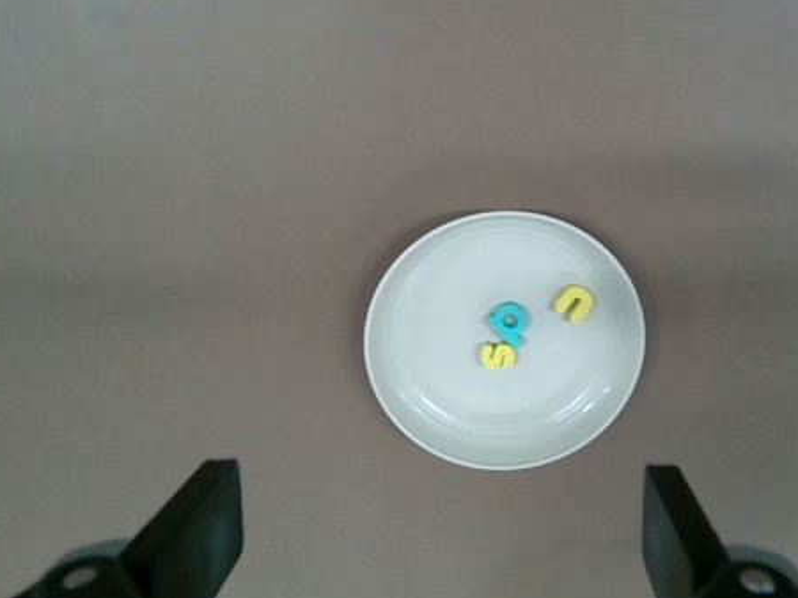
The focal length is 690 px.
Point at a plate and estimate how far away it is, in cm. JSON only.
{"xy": [476, 288], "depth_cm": 49.7}
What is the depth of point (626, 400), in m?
0.502
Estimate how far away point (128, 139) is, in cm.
46.4
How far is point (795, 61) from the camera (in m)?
0.468
